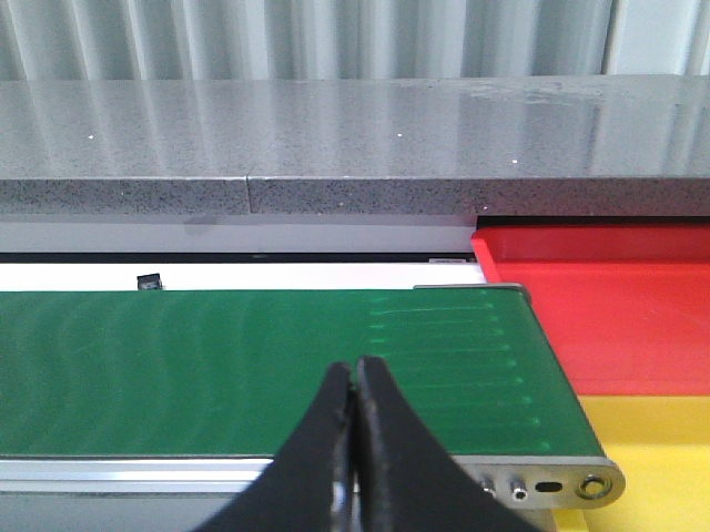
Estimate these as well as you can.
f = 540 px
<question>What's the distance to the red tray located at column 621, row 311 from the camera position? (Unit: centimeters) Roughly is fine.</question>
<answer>Maybe 46 cm.</answer>
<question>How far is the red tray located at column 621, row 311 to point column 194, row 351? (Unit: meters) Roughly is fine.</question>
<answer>~0.35 m</answer>
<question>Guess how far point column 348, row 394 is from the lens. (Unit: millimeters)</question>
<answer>Depth: 96 mm.</answer>
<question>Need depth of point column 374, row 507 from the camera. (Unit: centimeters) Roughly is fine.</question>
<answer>Roughly 7 cm.</answer>
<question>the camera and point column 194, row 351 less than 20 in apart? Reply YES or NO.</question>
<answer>YES</answer>
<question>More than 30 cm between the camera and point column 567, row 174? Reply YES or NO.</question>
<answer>YES</answer>
